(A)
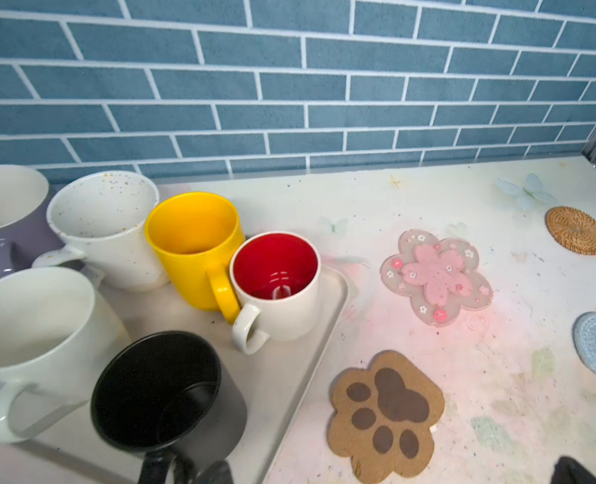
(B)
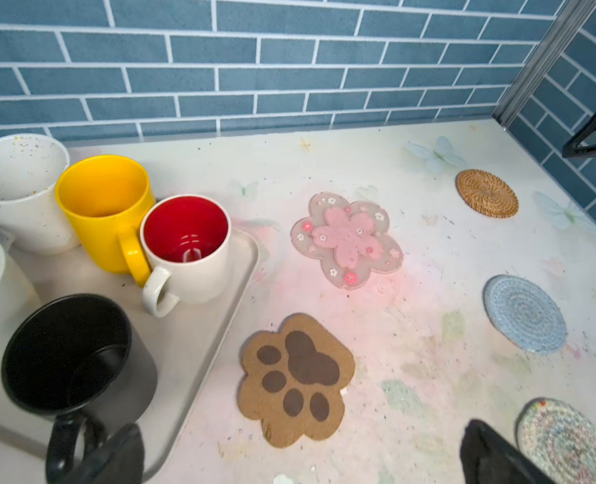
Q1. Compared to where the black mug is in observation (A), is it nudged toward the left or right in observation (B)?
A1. left

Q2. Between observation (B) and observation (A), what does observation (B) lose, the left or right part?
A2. left

